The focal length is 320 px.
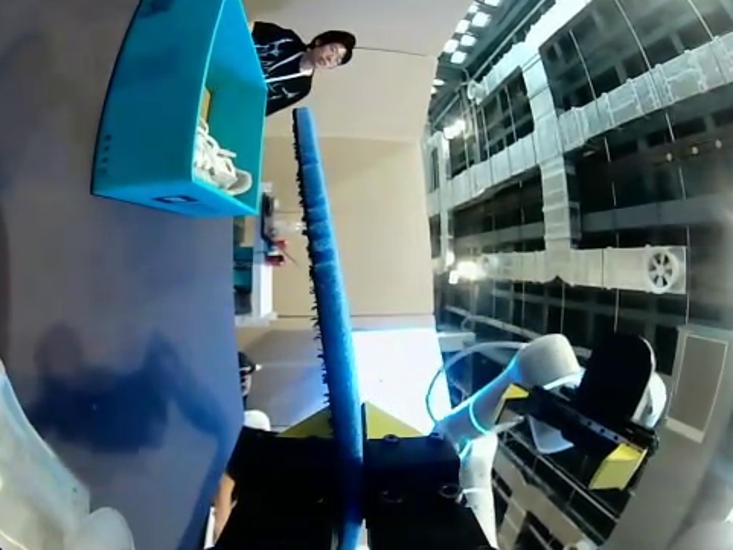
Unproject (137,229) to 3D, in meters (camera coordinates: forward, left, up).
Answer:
(0.377, 0.328, 0.068)

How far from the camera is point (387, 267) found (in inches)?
96.60

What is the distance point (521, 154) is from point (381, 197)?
3.739 metres

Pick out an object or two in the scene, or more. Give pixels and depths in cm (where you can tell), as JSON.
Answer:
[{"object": "insole", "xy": [328, 320]}, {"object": "shoe", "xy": [223, 169], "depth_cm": 47.0}]

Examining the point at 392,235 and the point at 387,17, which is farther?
the point at 392,235

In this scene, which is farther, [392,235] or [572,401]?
[392,235]

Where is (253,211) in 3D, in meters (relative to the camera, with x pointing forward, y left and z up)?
(0.598, 0.221, 0.127)

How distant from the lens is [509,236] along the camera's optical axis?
5.599 m

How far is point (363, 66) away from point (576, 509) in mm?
6642

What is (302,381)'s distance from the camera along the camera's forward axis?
83.73 inches

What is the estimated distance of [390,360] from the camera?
2044mm

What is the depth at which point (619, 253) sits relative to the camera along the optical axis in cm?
328.3

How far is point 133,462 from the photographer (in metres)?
0.300

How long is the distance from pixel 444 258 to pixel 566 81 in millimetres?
4605

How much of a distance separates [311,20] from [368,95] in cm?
79.3

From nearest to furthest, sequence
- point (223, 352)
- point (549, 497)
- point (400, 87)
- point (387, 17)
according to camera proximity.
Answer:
point (223, 352)
point (387, 17)
point (400, 87)
point (549, 497)

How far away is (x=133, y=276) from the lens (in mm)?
369

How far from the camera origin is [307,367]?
2.123 m
